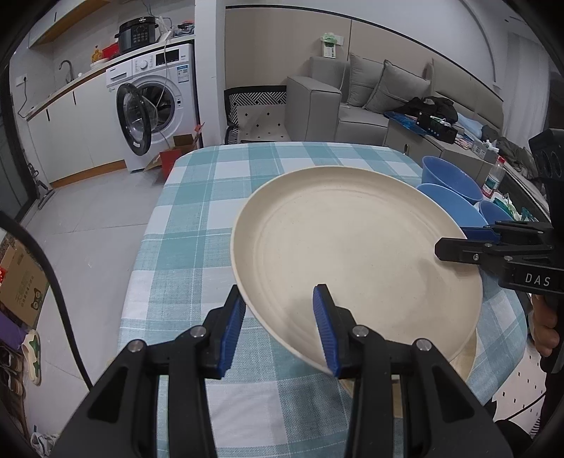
Can you see the grey sofa? (Y/N)
Answer:
Y.
Would you say point (x=375, y=267) sits under 22 cm away from the camera? (Y/N)
Answer:
Y.
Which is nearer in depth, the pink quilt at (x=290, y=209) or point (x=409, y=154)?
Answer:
Not in view.
